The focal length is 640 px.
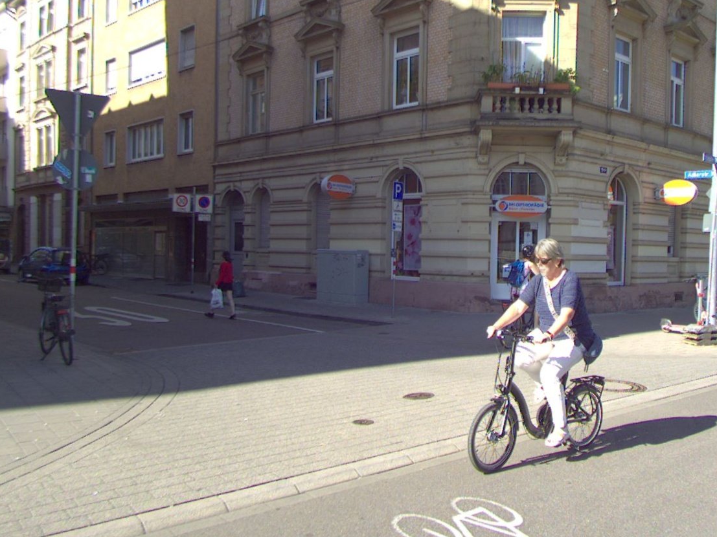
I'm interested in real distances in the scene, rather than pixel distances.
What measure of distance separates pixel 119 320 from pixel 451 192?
27.4 feet

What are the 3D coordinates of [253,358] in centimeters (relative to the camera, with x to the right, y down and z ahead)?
(-151, 126, 952)

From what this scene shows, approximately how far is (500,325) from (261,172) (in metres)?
18.2

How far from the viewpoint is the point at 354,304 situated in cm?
1793

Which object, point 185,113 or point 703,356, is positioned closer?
point 703,356

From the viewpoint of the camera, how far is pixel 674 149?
1807 centimetres

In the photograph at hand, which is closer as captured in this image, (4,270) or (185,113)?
(185,113)

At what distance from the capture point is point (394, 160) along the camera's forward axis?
58.4ft

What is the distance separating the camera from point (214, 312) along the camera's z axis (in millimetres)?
16335

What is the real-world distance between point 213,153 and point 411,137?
9949 mm

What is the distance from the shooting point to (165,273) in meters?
27.1

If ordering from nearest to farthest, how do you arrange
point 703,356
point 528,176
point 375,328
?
point 703,356
point 375,328
point 528,176

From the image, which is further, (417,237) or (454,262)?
(417,237)

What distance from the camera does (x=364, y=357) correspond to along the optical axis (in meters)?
9.57

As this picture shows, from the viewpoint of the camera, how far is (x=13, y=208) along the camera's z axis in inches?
1577

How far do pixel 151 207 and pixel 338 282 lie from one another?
498 inches

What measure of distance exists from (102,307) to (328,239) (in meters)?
6.80

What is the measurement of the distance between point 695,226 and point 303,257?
12.3 m

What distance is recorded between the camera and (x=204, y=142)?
24936mm

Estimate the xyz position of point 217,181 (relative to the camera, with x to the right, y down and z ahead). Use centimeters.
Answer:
(-520, -312, 2432)

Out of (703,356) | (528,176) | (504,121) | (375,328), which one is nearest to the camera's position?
(703,356)

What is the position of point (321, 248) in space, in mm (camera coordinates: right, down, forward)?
(-1053, -581, 19094)

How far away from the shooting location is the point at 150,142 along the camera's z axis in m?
30.4
